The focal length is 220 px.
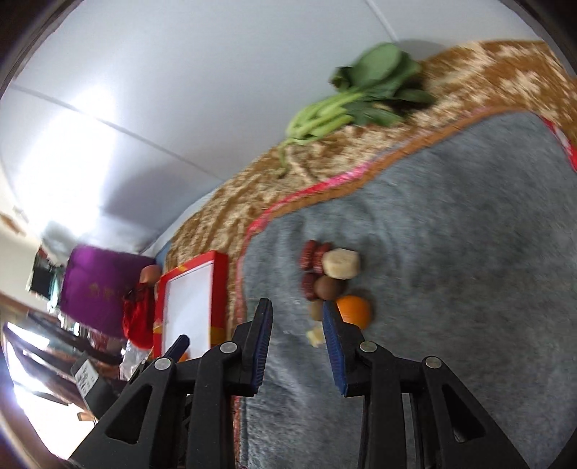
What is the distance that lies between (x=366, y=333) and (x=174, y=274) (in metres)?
0.41

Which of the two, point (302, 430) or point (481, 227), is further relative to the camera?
point (302, 430)

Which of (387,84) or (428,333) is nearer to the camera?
(428,333)

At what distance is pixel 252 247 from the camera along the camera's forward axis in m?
0.28

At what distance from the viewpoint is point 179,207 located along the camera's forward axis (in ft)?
1.69

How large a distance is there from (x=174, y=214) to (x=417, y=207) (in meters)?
0.59

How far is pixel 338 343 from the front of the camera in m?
0.08

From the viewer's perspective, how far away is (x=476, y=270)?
0.390ft

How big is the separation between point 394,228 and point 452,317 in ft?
0.28

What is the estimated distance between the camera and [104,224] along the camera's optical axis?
59.0 centimetres

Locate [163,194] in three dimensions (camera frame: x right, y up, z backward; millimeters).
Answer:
(-313, 128, -455)

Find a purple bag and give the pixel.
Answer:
[97,284]

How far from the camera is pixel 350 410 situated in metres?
0.14

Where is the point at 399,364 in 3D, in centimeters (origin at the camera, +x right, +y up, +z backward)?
(3.8, -4.3, -6.7)

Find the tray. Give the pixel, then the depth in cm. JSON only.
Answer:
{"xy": [188, 299], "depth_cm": 38.6}

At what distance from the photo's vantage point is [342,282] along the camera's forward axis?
190mm

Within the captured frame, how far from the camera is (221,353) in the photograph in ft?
0.23

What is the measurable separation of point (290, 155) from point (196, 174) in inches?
8.55

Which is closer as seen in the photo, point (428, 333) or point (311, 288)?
point (428, 333)
